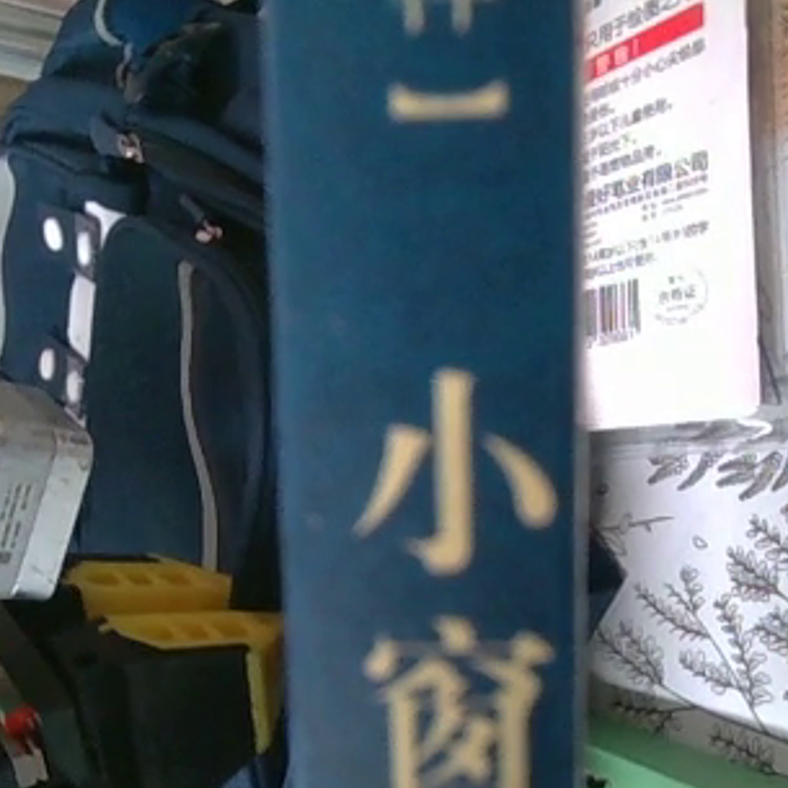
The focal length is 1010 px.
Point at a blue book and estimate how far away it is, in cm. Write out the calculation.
Position in the image: (419, 11)
Edge pixels: (282, 516), (582, 516)
Span in the image = 582 - 282 = 300 px
Actual span ≈ 1.3 cm
Depth = focal length × actual span / span in the image = 1010 × 1.3 / 300 = 4.4 cm
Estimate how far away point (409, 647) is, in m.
0.045
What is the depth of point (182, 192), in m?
0.326
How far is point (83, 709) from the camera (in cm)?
24.1
